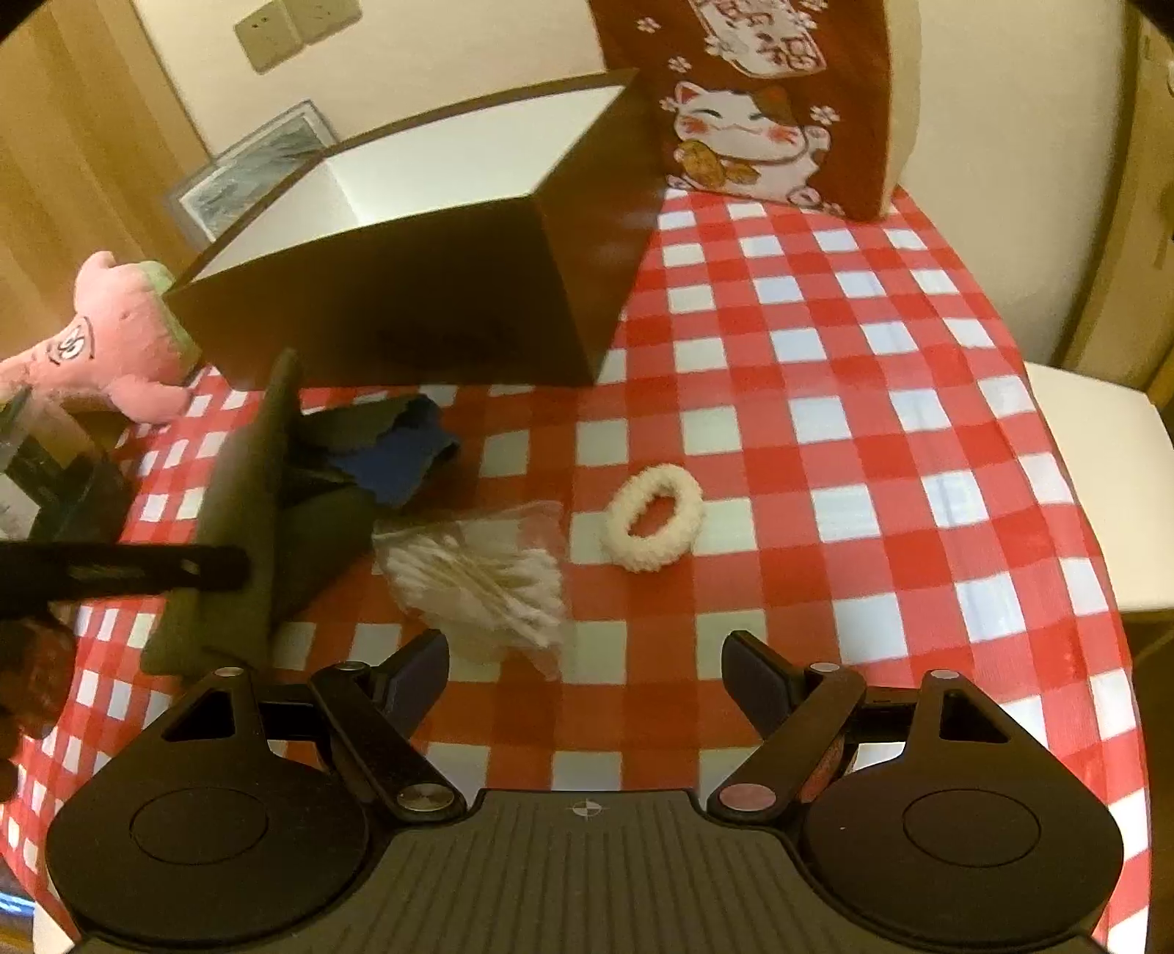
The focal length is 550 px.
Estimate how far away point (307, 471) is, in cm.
28.1
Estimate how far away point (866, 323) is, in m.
0.28
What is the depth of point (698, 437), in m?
0.27
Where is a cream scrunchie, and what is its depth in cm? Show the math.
Pixel: (651, 518)
Edge pixels: (603, 517), (704, 517)
Size in pixels = 704 − 603 = 101 px
Physical size ≈ 4.3 cm
Distance = focal length × physical size ÷ size in pixels = 550 × 4.3 ÷ 101 = 23.4 cm
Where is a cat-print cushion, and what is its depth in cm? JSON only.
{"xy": [764, 103], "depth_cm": 30.3}
